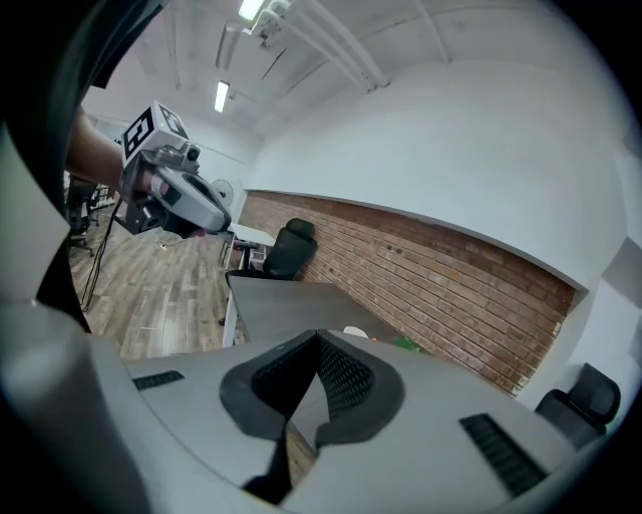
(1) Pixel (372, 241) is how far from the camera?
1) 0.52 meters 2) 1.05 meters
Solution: 2)
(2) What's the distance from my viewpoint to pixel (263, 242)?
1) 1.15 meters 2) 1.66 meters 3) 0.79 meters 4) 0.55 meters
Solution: 2)
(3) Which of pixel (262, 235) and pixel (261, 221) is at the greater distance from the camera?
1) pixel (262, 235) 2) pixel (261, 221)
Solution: 2)
